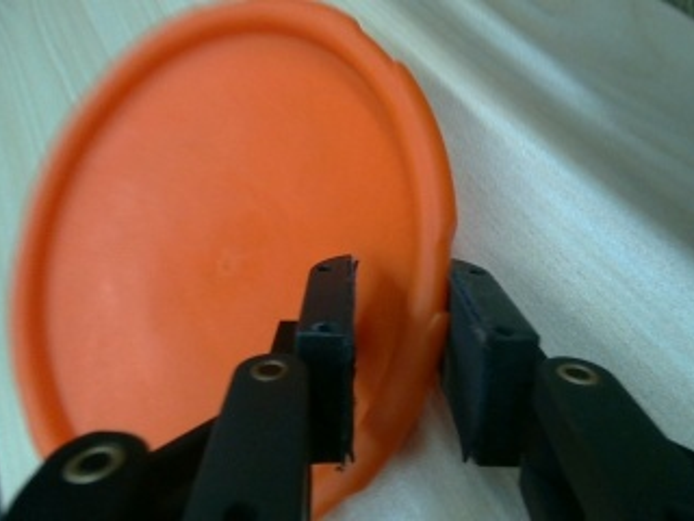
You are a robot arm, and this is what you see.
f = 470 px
What distance is the orange plate near x=215, y=250 from the camera at? Answer in mm. Roughly is fine.
Answer: 144
how far is it the point at x=96, y=176 to the orange plate near x=215, y=250
Answer in mm. Roughly is fine.
Answer: 76
What's the camera's distance to the point at x=495, y=318? Answer in mm. Roughly is fine.
Answer: 72
How much distance separates the camera from the point at x=530, y=92? Answer in mm. Roughly is fine.
Answer: 127
Camera-to-point at x=96, y=176 range? Answer in mm. Roughly is fine.
Answer: 184
The point at x=627, y=81 — depth? Answer in mm. Roughly is fine.
Answer: 117
